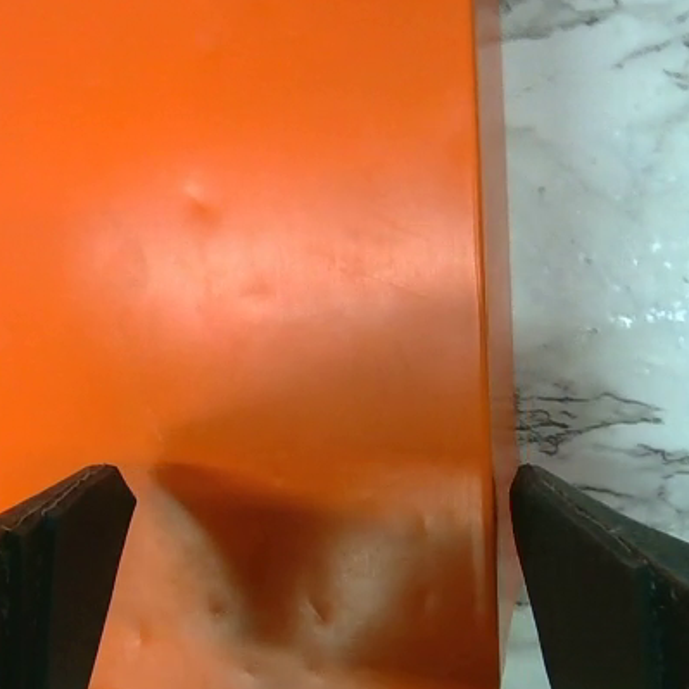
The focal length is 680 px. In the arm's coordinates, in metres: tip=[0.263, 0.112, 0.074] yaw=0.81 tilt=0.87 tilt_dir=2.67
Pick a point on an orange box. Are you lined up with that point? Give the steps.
Orange box: pixel (170, 230)
Going straight down, the gripper lands at: (312, 484)
Gap right in the picture ≈ -0.028 m
Gap up in the picture ≈ 0.056 m
Picture right, in the arm's axes = (cos(yaw), sin(yaw)) = (cos(0.81), sin(0.81)) = (0.689, 0.724)
Picture up, in the arm's axes = (-sin(yaw), cos(yaw)) = (-0.724, 0.689)
Move = gap right · picture right + gap up · picture up = -0.028 · (0.689, 0.724) + 0.056 · (-0.724, 0.689) = (-0.060, 0.018) m
Goal = tip + move = (0.263, 0.112) + (-0.060, 0.018) = (0.203, 0.130) m
Distance to move = √((-0.060)² + 0.018²) = 0.063 m
Lined up (within 0.02 m)? 0.063 ≥ 0.02, so no
